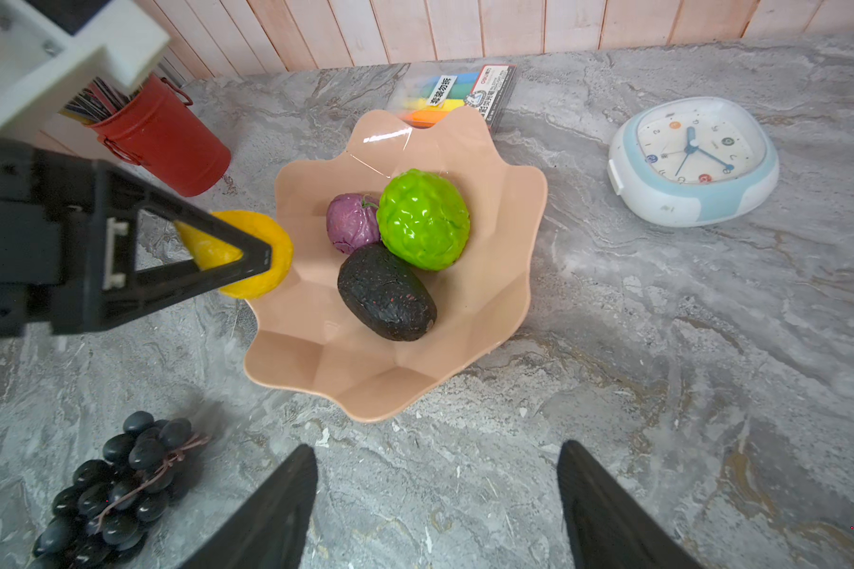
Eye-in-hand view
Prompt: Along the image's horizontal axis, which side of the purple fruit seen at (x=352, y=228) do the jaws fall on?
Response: right

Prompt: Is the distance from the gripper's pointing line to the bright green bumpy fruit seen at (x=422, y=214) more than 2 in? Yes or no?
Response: No.

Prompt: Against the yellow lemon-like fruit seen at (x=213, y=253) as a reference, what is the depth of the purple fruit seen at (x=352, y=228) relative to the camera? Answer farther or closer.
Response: farther

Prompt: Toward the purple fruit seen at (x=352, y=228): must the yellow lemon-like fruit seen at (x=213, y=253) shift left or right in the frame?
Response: right

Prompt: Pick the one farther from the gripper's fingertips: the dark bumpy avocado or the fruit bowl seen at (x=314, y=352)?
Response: fruit bowl

